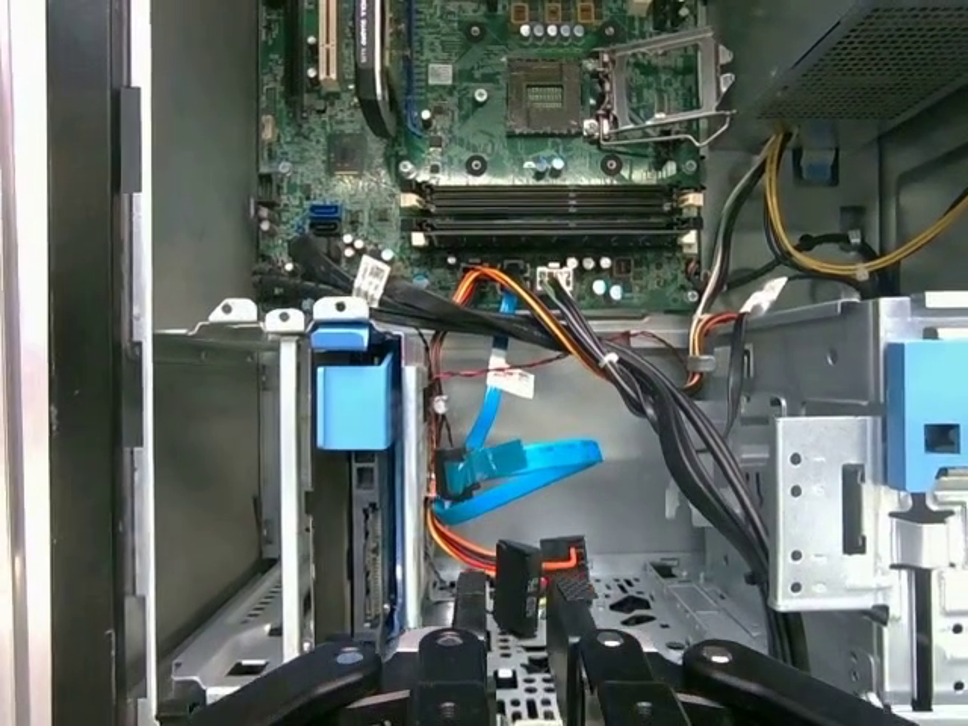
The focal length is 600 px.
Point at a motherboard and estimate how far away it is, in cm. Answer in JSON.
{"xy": [442, 136], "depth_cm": 33.0}
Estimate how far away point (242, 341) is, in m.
0.25
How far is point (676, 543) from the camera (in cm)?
34.7
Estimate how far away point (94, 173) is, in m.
0.17
